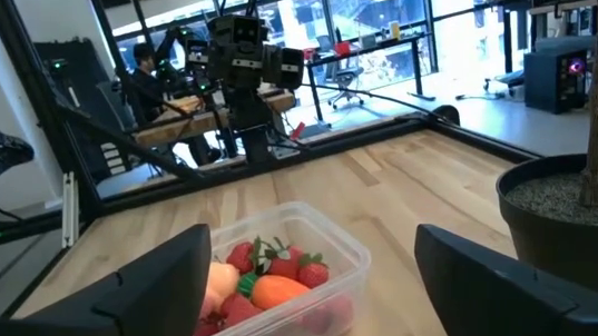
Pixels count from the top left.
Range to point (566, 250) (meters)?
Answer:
Somewhere near 0.236 m.
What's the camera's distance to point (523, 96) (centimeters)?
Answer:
Looks like 359.3 cm.
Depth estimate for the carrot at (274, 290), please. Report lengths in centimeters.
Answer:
Approximately 32.2 cm.
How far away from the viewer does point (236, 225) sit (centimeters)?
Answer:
About 40.2 cm.
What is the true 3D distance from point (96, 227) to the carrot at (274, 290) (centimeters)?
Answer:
The distance is about 51.6 cm.
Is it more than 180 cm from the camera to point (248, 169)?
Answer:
no
